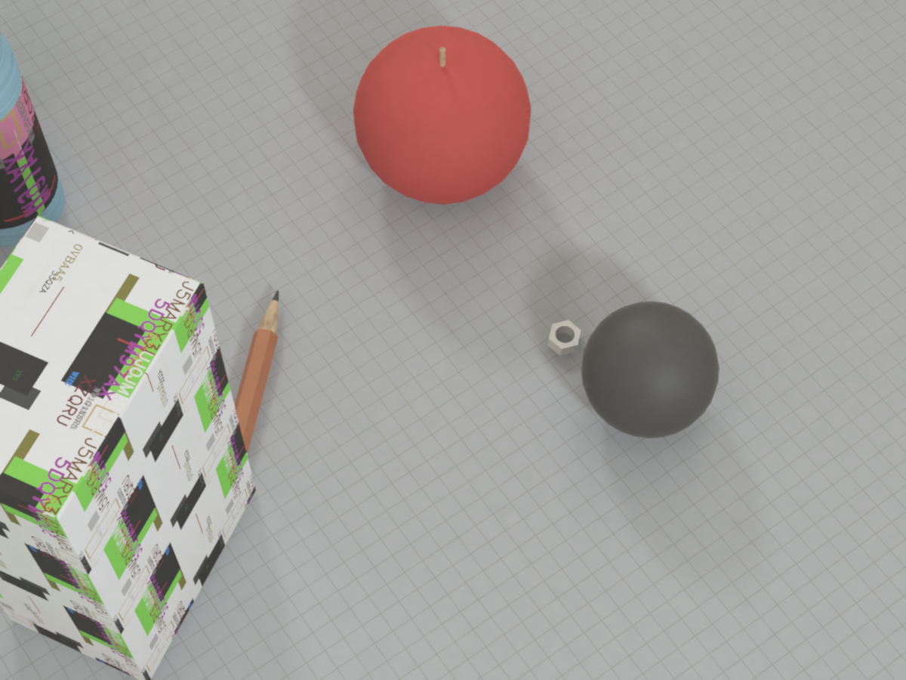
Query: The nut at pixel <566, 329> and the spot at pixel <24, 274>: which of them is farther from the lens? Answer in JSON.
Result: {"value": "nut at pixel <566, 329>"}
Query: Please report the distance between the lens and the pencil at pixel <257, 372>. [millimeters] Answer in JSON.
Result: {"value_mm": 689}
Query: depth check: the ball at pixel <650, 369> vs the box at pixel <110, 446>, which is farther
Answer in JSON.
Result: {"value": "ball"}
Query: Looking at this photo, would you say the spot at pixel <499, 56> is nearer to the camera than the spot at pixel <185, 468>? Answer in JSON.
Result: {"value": false}
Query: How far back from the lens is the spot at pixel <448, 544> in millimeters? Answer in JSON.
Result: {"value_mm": 663}
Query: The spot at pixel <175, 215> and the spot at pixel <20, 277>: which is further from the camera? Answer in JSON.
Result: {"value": "spot at pixel <175, 215>"}
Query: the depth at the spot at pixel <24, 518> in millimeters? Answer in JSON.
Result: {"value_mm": 500}
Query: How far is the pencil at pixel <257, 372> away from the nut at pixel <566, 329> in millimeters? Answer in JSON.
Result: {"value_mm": 136}
